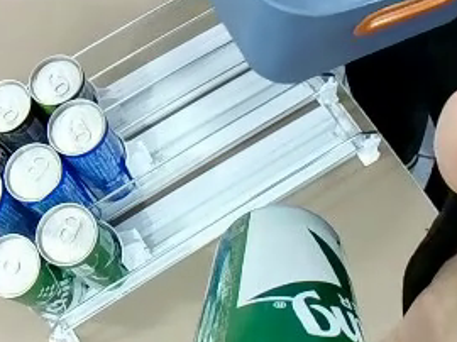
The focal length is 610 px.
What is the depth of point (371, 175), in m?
0.625
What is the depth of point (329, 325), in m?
0.137
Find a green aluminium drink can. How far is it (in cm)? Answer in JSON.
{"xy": [75, 241], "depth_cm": 46.8}
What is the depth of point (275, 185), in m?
0.619
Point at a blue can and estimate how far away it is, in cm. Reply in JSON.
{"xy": [83, 137], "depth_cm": 49.1}
